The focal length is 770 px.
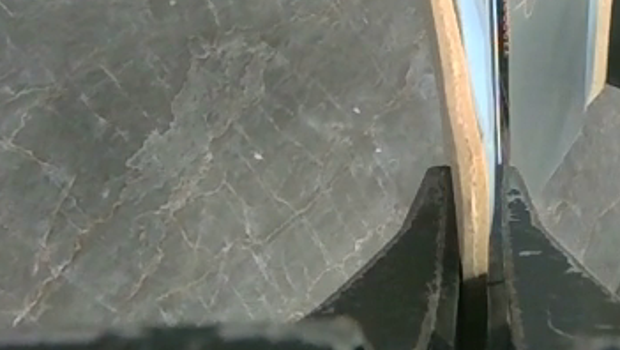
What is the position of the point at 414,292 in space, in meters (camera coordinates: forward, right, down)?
(0.088, 0.012, 0.013)

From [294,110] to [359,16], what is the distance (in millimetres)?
82

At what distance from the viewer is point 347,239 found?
37.5 centimetres

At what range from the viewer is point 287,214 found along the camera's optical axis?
35.5 centimetres

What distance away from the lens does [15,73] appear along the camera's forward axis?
0.292 m

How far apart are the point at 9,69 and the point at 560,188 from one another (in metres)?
0.363

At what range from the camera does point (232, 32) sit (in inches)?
14.16

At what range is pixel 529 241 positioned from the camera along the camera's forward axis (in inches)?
3.99

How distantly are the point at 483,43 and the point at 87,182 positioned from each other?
201 millimetres

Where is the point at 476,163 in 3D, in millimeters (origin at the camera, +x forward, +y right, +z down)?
(113, 25, -2)

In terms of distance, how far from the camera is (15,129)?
0.943ft

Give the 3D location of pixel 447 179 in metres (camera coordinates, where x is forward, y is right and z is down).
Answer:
(0.134, 0.024, 0.001)

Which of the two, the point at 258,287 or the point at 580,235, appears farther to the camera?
the point at 580,235

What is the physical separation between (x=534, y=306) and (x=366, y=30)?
1.165 feet

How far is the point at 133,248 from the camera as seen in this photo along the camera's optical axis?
305 mm

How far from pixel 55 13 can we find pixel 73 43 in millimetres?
13

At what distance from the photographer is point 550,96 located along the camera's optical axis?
18.3 cm

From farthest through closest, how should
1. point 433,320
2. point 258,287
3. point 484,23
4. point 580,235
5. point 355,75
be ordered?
point 580,235
point 355,75
point 258,287
point 484,23
point 433,320

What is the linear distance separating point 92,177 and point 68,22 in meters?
0.060

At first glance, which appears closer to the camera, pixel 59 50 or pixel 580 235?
pixel 59 50

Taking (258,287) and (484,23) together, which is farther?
(258,287)

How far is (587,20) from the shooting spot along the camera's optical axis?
185mm

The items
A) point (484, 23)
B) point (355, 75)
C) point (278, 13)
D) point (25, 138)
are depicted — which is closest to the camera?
point (484, 23)
